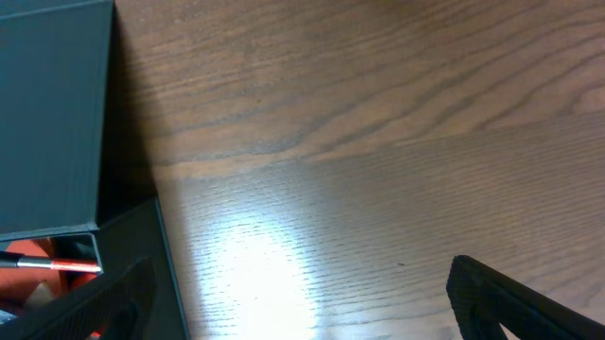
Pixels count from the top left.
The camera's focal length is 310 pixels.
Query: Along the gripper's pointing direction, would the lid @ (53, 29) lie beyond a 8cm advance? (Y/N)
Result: Y
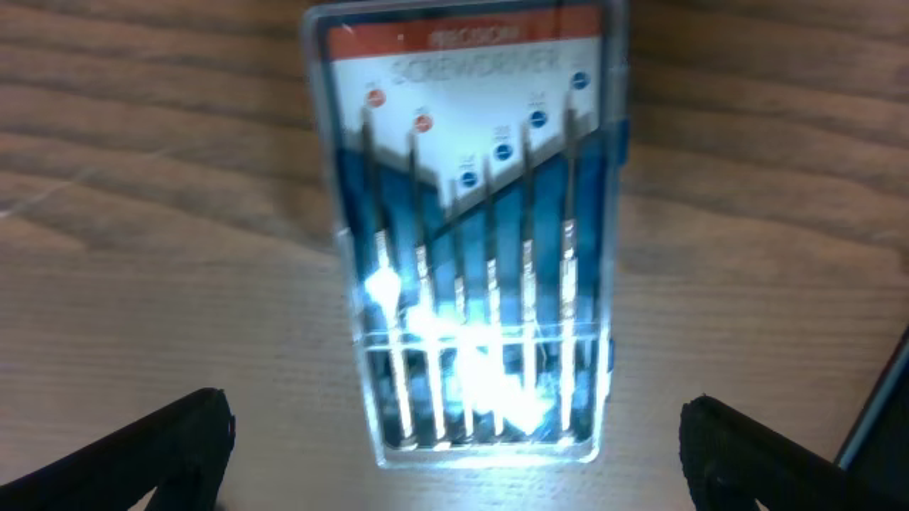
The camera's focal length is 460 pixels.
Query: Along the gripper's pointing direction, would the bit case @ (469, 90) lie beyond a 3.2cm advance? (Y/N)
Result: Y
